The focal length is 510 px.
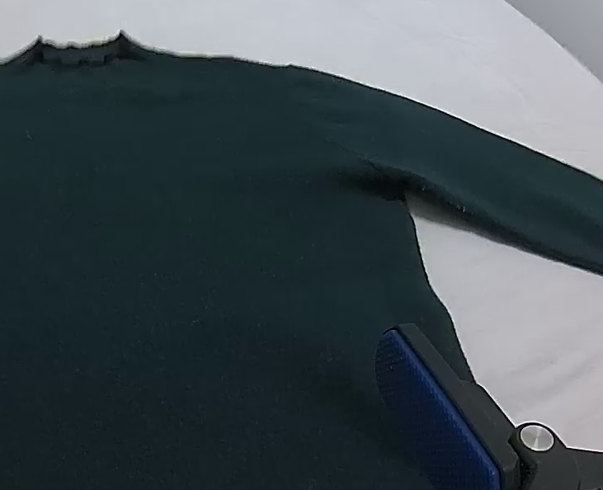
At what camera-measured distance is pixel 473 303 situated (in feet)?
1.231

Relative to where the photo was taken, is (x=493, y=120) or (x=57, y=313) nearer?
(x=57, y=313)

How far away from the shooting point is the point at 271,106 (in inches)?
18.28

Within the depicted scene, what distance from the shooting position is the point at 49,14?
0.550m

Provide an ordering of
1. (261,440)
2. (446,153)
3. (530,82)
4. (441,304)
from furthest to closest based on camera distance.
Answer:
(530,82), (446,153), (441,304), (261,440)

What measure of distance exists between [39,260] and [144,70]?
0.811 feet

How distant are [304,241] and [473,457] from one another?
287 millimetres

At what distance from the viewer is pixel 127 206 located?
350 millimetres

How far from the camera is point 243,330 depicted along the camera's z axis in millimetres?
314

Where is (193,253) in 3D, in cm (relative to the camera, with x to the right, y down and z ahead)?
(-7.2, 0.6, 33.9)

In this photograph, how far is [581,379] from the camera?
35.0 cm

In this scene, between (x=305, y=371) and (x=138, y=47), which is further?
(x=138, y=47)

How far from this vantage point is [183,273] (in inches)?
12.89

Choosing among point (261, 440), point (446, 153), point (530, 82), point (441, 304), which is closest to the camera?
point (261, 440)

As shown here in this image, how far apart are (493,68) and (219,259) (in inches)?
19.64

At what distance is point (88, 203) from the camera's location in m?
0.345

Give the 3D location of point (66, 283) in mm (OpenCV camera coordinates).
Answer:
(-148, 26, 301)

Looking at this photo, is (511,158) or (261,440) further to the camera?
(511,158)

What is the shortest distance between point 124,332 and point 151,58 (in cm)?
31.8

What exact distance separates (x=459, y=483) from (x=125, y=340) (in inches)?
9.57

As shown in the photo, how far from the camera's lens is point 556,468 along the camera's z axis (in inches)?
3.16

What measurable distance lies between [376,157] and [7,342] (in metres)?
0.327

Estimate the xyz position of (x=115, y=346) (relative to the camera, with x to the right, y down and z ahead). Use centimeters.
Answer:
(-10.8, 6.2, 28.6)
